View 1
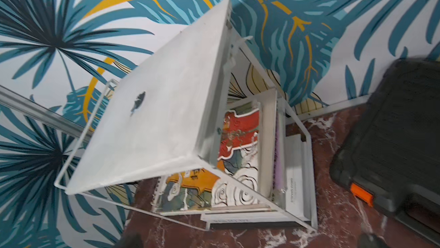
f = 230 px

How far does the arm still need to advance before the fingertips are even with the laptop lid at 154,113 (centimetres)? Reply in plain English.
Counting only the direction the gripper points, the laptop lid at 154,113 is ahead of the jaw tips by 18.0cm.
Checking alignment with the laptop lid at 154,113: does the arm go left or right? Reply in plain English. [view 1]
The lateral correction needed for the laptop lid at 154,113 is to the left.
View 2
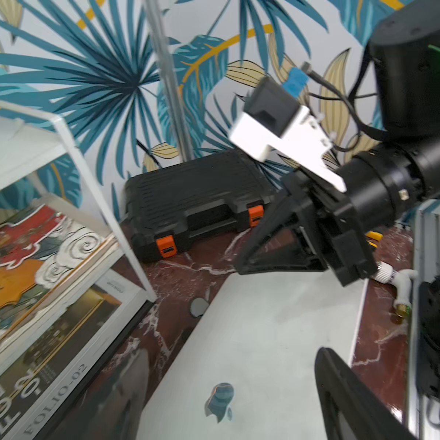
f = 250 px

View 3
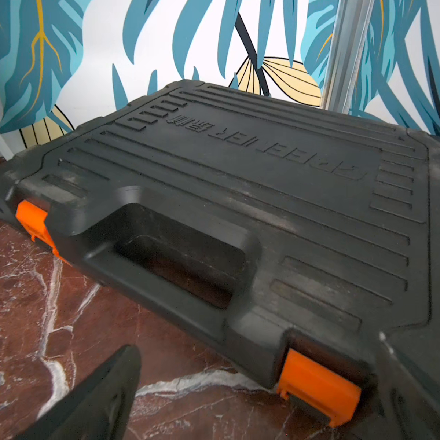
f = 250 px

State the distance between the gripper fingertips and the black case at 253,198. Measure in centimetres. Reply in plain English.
The black case at 253,198 sits 11.0cm from the gripper's fingertips.
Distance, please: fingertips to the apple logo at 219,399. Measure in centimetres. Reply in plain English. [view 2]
The distance separating the apple logo at 219,399 from the fingertips is 18.1cm.
